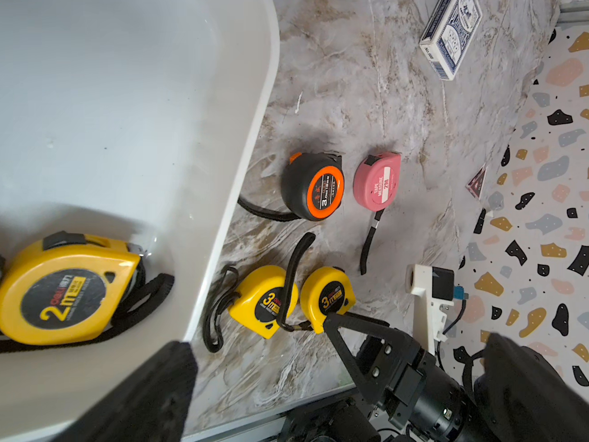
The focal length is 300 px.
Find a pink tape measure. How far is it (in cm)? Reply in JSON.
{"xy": [376, 177], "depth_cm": 33.0}
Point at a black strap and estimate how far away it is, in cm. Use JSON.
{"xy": [376, 219], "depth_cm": 36.6}
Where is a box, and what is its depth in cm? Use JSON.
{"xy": [457, 14], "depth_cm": 34.7}
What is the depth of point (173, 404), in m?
0.084
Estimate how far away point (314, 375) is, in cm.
39.0
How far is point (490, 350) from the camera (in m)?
0.093
